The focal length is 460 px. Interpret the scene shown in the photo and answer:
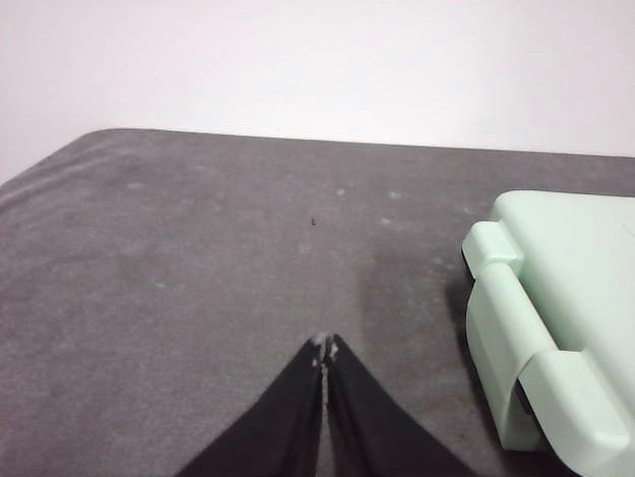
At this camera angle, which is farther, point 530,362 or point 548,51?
point 548,51

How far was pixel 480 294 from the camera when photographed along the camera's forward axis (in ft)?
0.908

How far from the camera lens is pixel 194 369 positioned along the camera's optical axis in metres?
0.291

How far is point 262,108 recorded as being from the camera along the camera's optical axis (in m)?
0.685

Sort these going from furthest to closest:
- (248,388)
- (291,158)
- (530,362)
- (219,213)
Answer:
(291,158) → (219,213) → (248,388) → (530,362)

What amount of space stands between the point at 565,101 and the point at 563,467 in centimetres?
62.9

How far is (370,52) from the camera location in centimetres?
64.4

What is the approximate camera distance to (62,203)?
0.481m

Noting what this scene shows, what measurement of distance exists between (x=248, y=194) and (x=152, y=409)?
29.5cm

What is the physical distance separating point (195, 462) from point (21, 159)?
816 mm

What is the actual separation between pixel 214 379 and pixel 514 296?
0.596ft

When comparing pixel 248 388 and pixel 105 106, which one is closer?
pixel 248 388

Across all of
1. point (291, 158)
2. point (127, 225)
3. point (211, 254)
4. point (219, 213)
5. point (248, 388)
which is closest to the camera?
point (248, 388)

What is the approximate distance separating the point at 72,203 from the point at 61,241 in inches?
3.08

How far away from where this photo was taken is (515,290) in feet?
0.834

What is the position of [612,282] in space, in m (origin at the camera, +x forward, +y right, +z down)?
(0.235, 0.151, 0.022)

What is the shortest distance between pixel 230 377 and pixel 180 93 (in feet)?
1.677

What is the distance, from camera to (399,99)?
2.211 ft

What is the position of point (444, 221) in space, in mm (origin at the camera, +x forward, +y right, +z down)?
(484, 134, -18)

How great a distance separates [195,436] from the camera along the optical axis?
249 mm

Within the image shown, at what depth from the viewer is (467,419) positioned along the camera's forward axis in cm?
26.5

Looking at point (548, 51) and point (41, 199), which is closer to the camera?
point (41, 199)

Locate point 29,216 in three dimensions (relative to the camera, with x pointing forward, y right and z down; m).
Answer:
(0.456, -0.279, -0.022)
